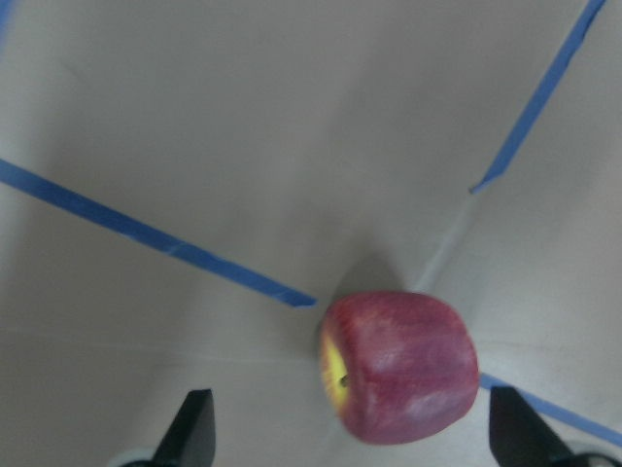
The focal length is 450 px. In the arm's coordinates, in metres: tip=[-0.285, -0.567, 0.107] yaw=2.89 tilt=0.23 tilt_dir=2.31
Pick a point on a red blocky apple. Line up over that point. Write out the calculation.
Red blocky apple: at (400, 375)
Spot straight below the gripper: (302, 296)
Offset right in the picture ~ 0.036 m
Offset up in the picture ~ -0.018 m
Picture right, in the arm's axes = (cos(yaw), sin(yaw)) = (cos(2.89), sin(2.89)) = (-0.969, 0.249)
Picture up, in the arm's axes = (-sin(yaw), cos(yaw)) = (-0.249, -0.969)
Move = offset right * picture right + offset up * picture up = 0.036 * (-0.969, 0.249) + (-0.018) * (-0.249, -0.969) = (-0.030, 0.026) m
Goal = tip + move = (-0.285, -0.567) + (-0.030, 0.026) = (-0.315, -0.541) m
Distance to move = sqrt((-0.030)**2 + 0.026**2) = 0.040 m
Lined up before the move (within 0.02 m)? 0.040 >= 0.02, so no
